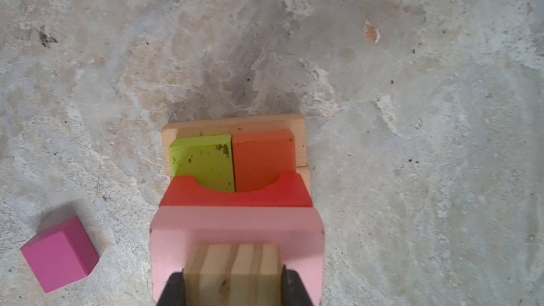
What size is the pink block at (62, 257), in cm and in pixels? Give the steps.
Physical span ~ 3.2 cm
Edge pixels: (47, 229), (75, 281)
Span in the image = sqrt((75 - 47)**2 + (281 - 229)**2) = 59 px
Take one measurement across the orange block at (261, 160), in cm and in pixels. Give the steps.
Physical span ~ 2.9 cm
Edge pixels: (233, 163), (295, 158)
Span in the image = sqrt((295 - 233)**2 + (163 - 158)**2) = 62 px
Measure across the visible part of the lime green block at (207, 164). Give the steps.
Physical span ~ 2.9 cm
Edge pixels: (171, 167), (232, 163)
Span in the image = sqrt((232 - 171)**2 + (167 - 163)**2) = 61 px
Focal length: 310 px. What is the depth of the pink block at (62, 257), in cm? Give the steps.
Distance from the camera = focal length * physical span / span in the image = 310 * 3.2 / 59 = 16.8 cm
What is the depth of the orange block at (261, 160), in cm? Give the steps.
Distance from the camera = focal length * physical span / span in the image = 310 * 2.9 / 62 = 14.5 cm
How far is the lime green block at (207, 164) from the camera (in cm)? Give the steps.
Distance from the camera = focal length * physical span / span in the image = 310 * 2.9 / 61 = 14.7 cm
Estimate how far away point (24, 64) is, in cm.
17.2
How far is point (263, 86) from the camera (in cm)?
17.0
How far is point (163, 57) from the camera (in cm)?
16.9
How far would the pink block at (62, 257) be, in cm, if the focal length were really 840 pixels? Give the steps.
Distance from the camera = focal length * physical span / span in the image = 840 * 3.2 / 59 = 45.6 cm
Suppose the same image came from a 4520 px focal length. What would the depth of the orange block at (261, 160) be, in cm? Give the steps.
Distance from the camera = focal length * physical span / span in the image = 4520 * 2.9 / 62 = 211.4 cm
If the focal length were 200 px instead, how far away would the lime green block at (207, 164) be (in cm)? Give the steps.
Distance from the camera = focal length * physical span / span in the image = 200 * 2.9 / 61 = 9.5 cm
